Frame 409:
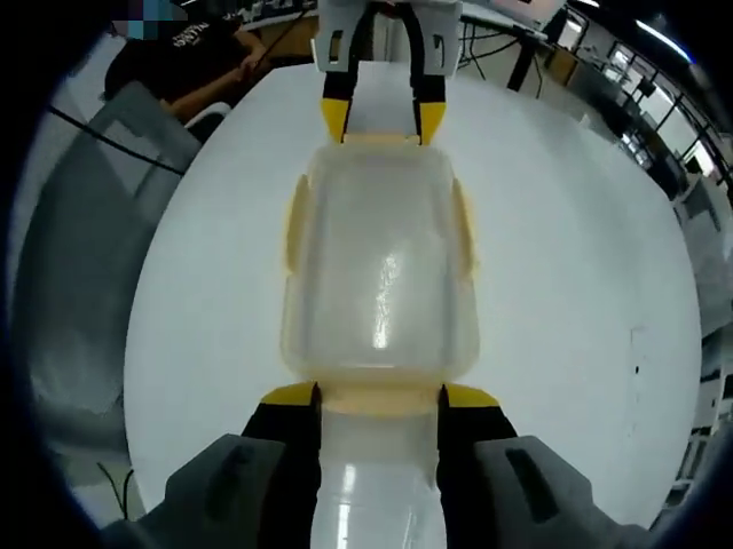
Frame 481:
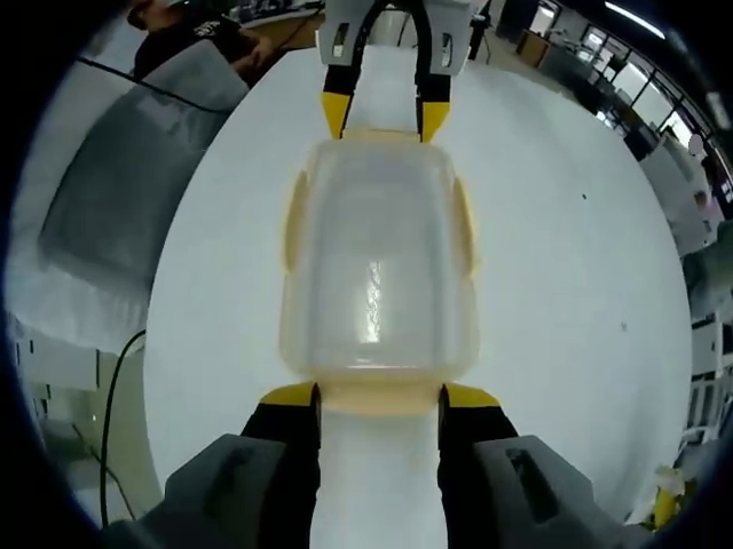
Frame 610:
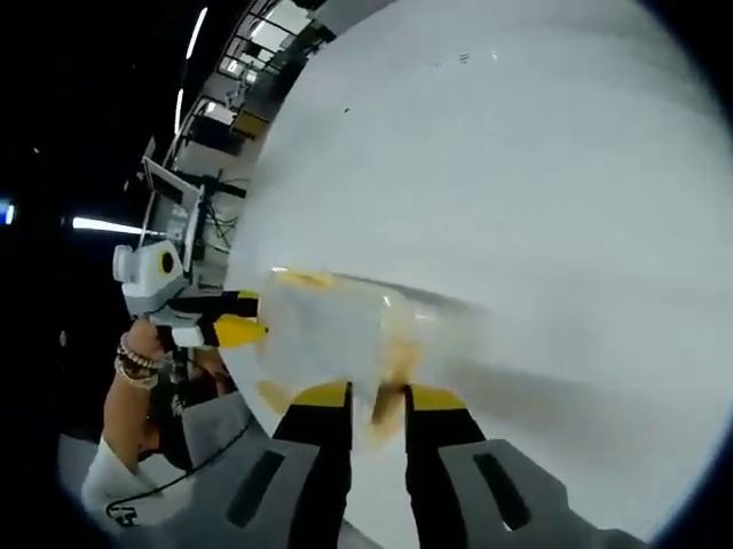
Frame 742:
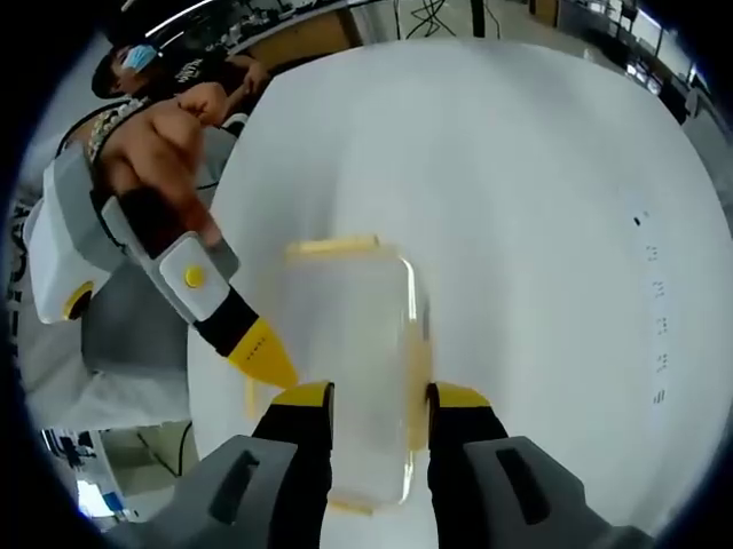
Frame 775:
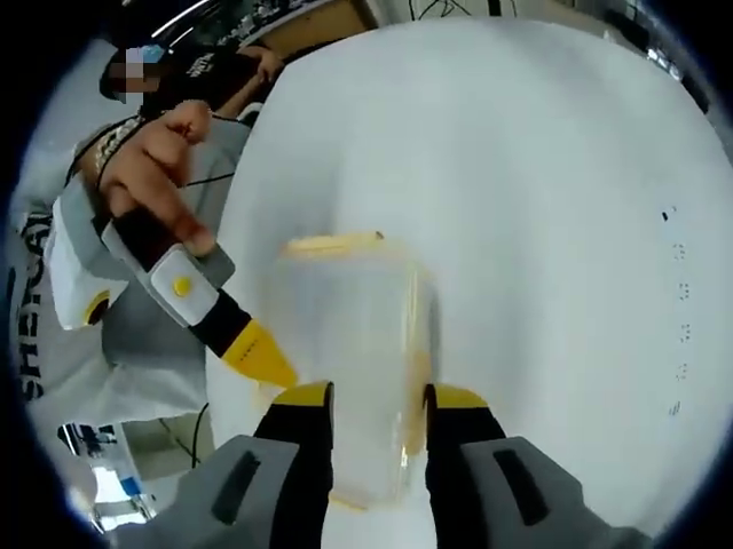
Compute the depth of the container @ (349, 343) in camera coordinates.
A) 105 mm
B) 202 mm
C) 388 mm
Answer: B) 202 mm
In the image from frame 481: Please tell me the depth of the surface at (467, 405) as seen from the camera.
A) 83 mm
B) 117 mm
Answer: A) 83 mm
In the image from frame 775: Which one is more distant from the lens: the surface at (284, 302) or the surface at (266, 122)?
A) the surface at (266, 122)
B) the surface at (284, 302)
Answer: A) the surface at (266, 122)
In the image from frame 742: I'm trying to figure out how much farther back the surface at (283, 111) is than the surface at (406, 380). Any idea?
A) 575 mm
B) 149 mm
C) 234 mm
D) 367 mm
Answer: B) 149 mm
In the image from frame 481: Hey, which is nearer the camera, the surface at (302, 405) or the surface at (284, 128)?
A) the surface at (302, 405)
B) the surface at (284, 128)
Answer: A) the surface at (302, 405)
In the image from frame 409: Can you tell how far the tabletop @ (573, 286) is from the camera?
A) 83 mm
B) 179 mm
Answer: B) 179 mm
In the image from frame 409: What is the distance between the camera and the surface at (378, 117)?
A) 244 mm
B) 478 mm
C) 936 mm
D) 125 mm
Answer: A) 244 mm
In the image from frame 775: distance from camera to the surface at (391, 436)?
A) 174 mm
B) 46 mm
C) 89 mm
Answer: A) 174 mm
